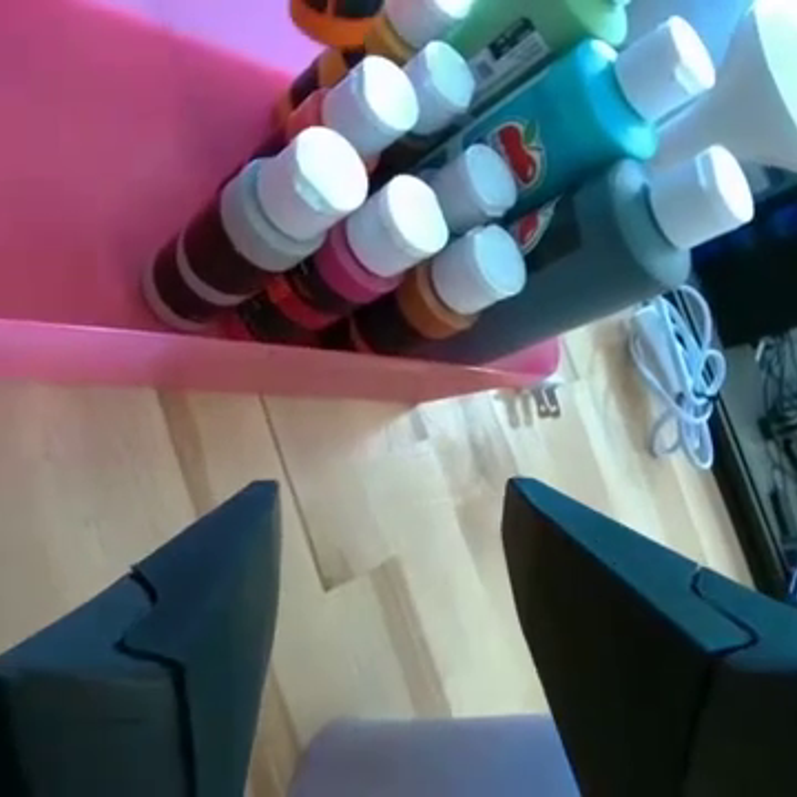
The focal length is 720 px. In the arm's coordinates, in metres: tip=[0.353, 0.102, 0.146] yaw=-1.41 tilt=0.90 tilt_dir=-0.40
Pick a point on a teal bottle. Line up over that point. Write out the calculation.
Teal bottle: at (570, 125)
Where the gripper would land: (99, 599)
Gap right in the picture: about 0.112 m
Gap up in the picture: about 0.159 m
Picture right, in the arm's axes = (cos(yaw), sin(yaw)) = (cos(-1.41), sin(-1.41)) = (0.160, -0.987)
Picture up, in the arm's axes = (-sin(yaw), cos(yaw)) = (0.987, 0.160)
Move = gap right * picture right + gap up * picture up = 0.112 * (0.160, -0.987) + 0.159 * (0.987, 0.160) = (0.175, -0.085) m
Goal = tip + move = (0.353, 0.102) + (0.175, -0.085) = (0.528, 0.017) m
Length of the move = sqrt(0.175^2 + (-0.085)^2) = 0.195 m
Lined up before the move (within 0.02 m)? 0.195 >= 0.02, so no
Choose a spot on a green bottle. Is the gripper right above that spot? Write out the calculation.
Green bottle: at (490, 43)
Where the gripper would land: (99, 599)
Gap right in the picture: about 0.100 m
Gap up in the picture: about 0.210 m
Picture right, in the arm's axes = (cos(yaw), sin(yaw)) = (cos(-1.41), sin(-1.41)) = (0.160, -0.987)
Picture up, in the arm's axes = (-sin(yaw), cos(yaw)) = (0.987, 0.160)
Move = gap right * picture right + gap up * picture up = 0.100 * (0.160, -0.987) + 0.210 * (0.987, 0.160) = (0.223, -0.065) m
Goal = tip + move = (0.353, 0.102) + (0.223, -0.065) = (0.576, 0.037) m
Length of the move = sqrt(0.223^2 + (-0.065)^2) = 0.232 m
Lined up (within 0.02 m)? 0.232 >= 0.02, so no
